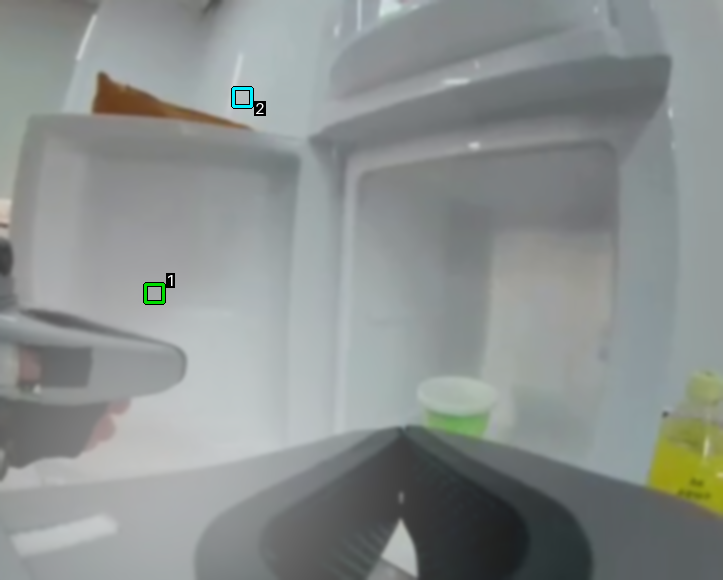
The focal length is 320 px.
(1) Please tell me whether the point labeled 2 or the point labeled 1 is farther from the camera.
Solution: the point labeled 2
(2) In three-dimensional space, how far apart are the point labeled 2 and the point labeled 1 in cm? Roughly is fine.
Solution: 171 centimetres
